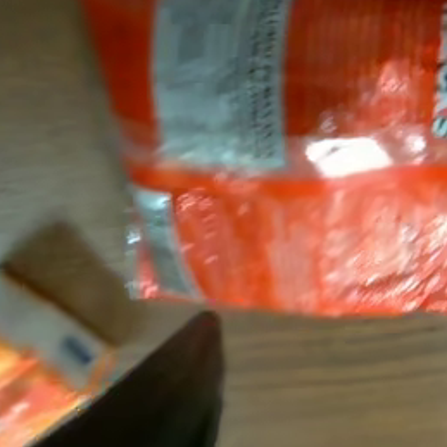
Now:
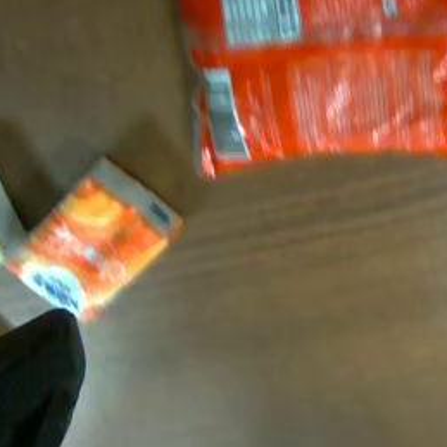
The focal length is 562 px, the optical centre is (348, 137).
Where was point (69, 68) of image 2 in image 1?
out of view
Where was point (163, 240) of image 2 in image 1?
[79, 393]
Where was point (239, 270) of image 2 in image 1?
hidden
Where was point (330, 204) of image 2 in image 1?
[321, 346]
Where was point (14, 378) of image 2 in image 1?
on the gripper
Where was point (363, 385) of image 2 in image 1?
out of view
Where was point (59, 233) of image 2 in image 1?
out of view
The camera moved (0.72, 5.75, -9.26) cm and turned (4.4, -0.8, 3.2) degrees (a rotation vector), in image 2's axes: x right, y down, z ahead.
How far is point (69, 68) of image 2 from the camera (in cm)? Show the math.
In image 1: out of view, so can't triangulate
Depth by eye ≈ 27.7 cm
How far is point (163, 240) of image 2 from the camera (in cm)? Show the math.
In image 1: (79, 393)
Lens distortion: small
Without the rotation = (79, 393) rotated by (-4.4, 0.8, -3.2) degrees = (94, 460)
Disparity in y = 460 - 240 = 220 px
Pixels from centre = 460 - 137 = 323 px
Depth = (focal length * move down - pixels from centre * move ahead) / disparity = (562 * 5.75 - 323 * (-9.26)) / 220 = (3231.5 - (-2990.98)) / 220 = 6222.48 / 220 = 28.3 cm
